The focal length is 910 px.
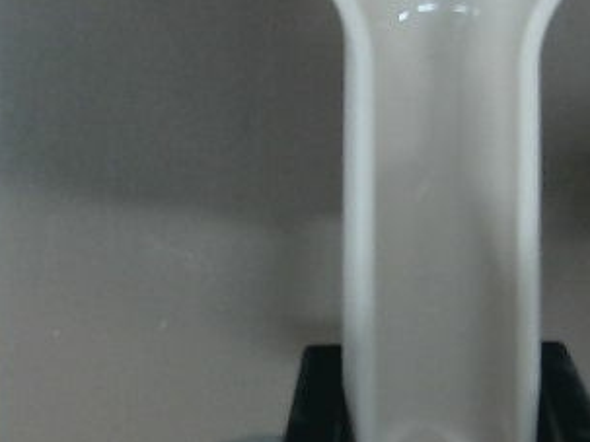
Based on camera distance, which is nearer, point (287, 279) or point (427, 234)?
point (427, 234)

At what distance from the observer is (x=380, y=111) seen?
0.149 metres

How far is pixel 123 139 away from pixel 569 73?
0.107 meters

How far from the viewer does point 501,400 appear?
0.144 meters

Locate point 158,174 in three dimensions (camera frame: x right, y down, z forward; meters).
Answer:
(-0.033, -0.011, 0.223)

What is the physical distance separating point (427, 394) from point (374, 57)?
5.6cm

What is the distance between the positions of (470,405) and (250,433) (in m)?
0.102

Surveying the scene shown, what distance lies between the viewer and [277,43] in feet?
0.694

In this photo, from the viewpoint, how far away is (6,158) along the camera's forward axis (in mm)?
225

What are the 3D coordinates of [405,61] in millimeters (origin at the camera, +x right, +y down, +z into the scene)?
(18, -27, 149)

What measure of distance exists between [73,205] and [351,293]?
0.105m

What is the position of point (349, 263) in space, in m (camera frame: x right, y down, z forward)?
(0.009, 0.007, 0.145)

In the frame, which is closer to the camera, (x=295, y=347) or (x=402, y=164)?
(x=402, y=164)

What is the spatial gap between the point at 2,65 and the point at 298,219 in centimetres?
7.8

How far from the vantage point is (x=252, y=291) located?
22.9 centimetres

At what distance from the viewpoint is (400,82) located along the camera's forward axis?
0.149 meters

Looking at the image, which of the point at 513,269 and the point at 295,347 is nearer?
the point at 513,269

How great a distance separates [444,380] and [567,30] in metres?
0.097

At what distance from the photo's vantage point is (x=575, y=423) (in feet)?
0.405

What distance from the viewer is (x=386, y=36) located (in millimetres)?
149

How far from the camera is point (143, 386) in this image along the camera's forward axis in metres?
0.238
